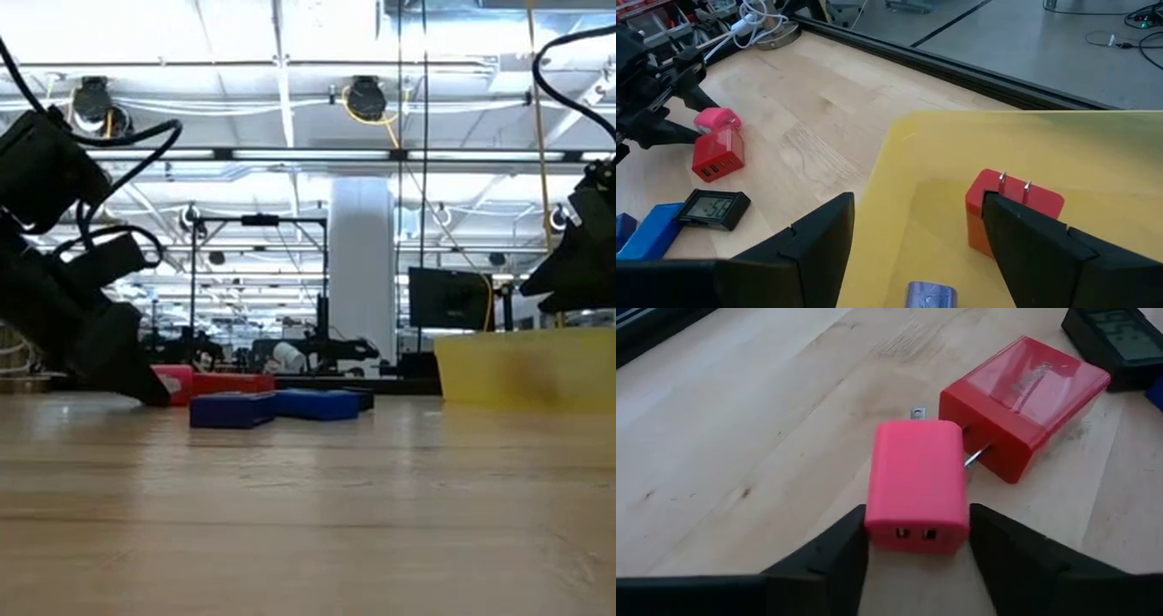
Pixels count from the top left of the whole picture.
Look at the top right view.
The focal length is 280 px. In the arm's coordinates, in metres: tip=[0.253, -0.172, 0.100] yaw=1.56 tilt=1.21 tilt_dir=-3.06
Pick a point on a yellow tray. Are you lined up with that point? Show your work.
Yellow tray: at (1094, 163)
Where the gripper would land, going straight down: (937, 276)
Error right in the image ≈ 0.114 m
Error up in the image ≈ 0.066 m
Image right, in the arm's axes = (cos(yaw), sin(yaw)) = (cos(1.56), sin(1.56)) = (0.011, 1.000)
Image up, in the arm's axes = (-sin(yaw), cos(yaw)) = (-1.000, 0.011)
Move = error right × image right + error up × image up = 0.114 × (0.011, 1.000) + 0.066 × (-1.000, 0.011) = (-0.065, 0.115) m
New position = tip + move = (0.253, -0.172) + (-0.065, 0.115) = (0.188, -0.057) m
Length of the move = √((-0.065)² + 0.115²) = 0.132 m
Lined up (within 0.02 m)? 0.132 ≥ 0.02, so no
